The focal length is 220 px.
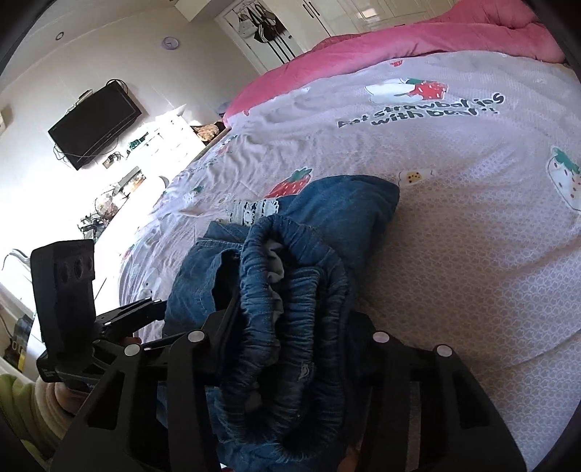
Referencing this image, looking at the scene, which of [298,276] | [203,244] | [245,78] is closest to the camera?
[298,276]

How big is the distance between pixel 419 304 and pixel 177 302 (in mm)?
174

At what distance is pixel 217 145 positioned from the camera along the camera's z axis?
2.538ft

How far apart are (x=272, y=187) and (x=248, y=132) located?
1.346ft

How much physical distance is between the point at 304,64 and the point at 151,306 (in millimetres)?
812

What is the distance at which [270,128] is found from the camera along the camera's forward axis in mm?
486

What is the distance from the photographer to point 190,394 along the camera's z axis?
1.82 inches

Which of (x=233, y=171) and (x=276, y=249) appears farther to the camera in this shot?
(x=233, y=171)

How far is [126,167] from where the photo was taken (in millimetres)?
1324

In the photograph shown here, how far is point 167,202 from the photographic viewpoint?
1.913 ft

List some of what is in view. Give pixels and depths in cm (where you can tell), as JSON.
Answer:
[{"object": "pink quilt", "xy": [399, 36]}, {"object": "elastic waistband", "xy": [290, 291], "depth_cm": 9.1}]

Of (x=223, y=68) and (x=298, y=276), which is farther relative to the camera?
(x=223, y=68)

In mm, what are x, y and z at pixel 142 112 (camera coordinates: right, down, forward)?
(-1351, -1174, 1489)

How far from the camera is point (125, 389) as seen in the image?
4.3cm

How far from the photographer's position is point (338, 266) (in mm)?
97

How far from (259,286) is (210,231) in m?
0.131

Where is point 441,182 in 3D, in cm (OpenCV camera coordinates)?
(11.3, -4.2, 13.3)

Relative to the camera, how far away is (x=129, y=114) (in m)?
1.332
